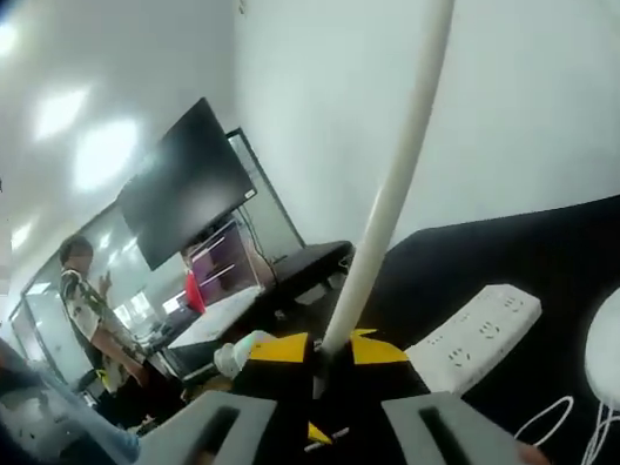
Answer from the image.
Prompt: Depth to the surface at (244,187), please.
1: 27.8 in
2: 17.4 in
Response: 1

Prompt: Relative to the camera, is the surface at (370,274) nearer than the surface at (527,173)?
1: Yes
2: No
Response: 1

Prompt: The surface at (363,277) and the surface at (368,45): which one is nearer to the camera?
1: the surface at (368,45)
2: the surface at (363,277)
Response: 2

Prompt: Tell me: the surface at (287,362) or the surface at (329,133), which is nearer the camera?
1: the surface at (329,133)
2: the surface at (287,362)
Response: 2

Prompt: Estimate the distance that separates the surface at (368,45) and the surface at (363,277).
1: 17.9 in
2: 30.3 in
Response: 2

